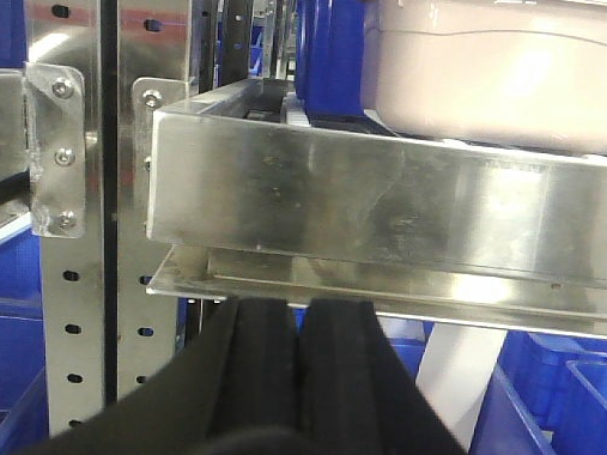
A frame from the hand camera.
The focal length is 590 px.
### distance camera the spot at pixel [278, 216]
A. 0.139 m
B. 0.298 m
B

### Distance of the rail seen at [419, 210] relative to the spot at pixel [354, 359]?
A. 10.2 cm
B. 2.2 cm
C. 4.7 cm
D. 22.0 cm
D

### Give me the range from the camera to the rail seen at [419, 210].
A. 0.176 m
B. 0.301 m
B

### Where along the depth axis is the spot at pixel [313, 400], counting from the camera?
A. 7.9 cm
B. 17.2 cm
A

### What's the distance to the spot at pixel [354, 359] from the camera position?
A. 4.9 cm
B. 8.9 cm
B

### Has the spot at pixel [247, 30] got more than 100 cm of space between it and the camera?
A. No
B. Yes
A

